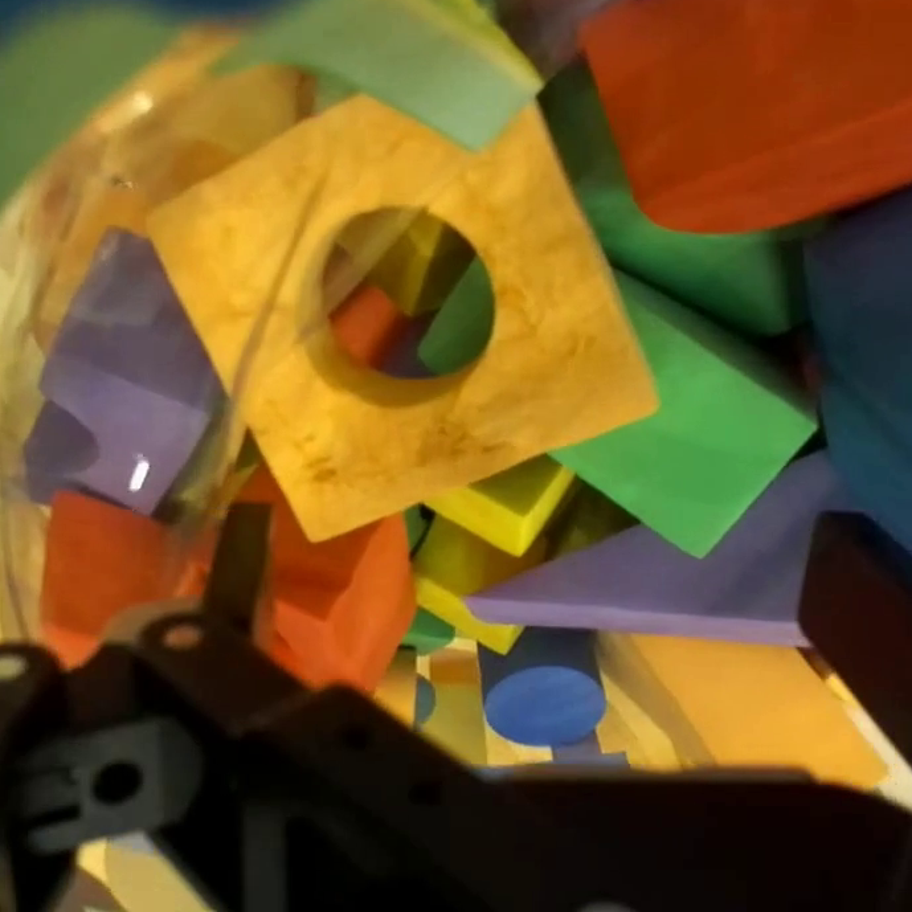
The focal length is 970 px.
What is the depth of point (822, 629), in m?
0.154
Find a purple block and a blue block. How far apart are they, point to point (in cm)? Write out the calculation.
Purple block: at (127, 373), depth ≈ 20.9 cm
Blue block: at (544, 698), depth ≈ 29.6 cm
Offset in the image plane ≈ 14.1 cm
Depth offset = 29.6 - 20.9 = 8.7 cm
Distance = sqrt(offset in the image plane^2 + depth offset^2) = sqrt(14.1^2 + 8.7^2) = 16.6 cm
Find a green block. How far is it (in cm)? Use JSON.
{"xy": [727, 272], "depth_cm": 21.4}
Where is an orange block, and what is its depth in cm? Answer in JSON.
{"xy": [809, 80], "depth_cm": 15.6}
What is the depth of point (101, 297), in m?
0.206
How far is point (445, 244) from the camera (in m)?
0.210
